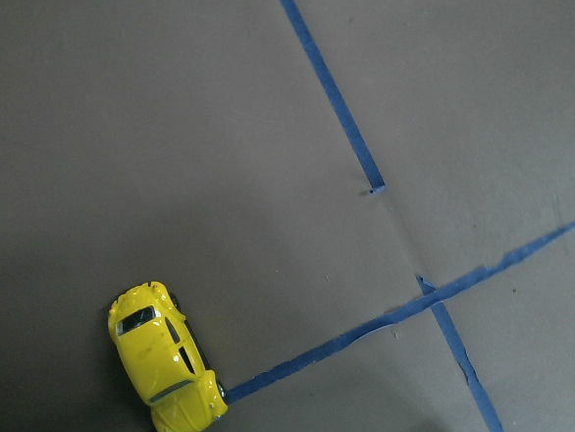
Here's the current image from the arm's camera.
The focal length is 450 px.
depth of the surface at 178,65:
337 mm
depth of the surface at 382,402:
325 mm
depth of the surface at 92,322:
322 mm
